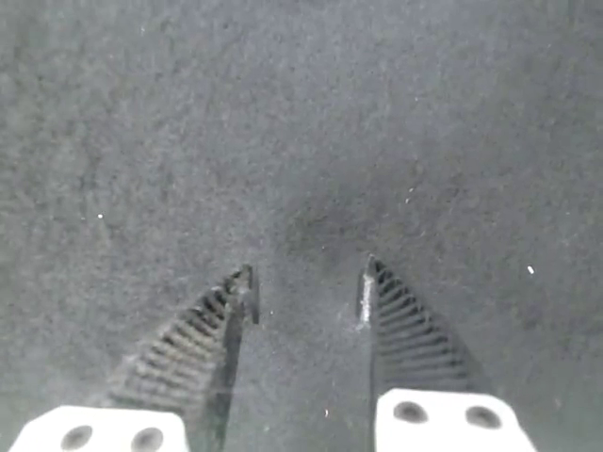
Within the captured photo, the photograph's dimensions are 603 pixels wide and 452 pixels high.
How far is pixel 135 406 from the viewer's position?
7.9 cm

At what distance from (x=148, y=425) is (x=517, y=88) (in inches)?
4.97

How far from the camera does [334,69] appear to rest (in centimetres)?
12.0

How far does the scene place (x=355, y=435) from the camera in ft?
0.51

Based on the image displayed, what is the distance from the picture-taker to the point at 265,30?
0.384 feet

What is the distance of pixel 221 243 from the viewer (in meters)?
0.13

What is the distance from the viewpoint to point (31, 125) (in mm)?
121

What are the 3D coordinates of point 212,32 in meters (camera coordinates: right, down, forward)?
(-0.023, -0.051, 0.116)

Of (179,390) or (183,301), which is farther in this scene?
(183,301)

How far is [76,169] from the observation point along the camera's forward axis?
0.408 ft

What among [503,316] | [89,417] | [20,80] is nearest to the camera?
[89,417]

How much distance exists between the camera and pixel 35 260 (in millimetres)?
131

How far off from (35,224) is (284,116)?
0.264ft

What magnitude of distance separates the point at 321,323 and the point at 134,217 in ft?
0.22

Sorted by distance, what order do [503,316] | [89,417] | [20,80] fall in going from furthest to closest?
1. [503,316]
2. [20,80]
3. [89,417]

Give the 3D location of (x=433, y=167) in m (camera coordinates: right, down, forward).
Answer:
(0.042, -0.016, 0.129)

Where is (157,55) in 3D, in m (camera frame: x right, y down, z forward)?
(-0.038, -0.045, 0.117)

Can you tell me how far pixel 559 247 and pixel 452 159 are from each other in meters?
0.05

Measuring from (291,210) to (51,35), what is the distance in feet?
0.27

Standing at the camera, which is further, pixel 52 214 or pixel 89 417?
pixel 52 214

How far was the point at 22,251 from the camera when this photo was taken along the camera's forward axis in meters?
0.13

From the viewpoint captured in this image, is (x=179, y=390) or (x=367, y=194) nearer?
(x=179, y=390)
